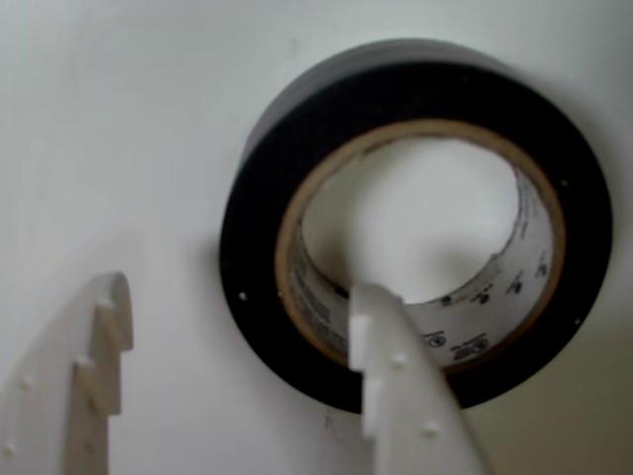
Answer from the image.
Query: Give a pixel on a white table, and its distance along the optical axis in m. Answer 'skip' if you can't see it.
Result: (119,129), 0.117 meters
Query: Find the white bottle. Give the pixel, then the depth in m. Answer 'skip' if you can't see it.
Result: skip
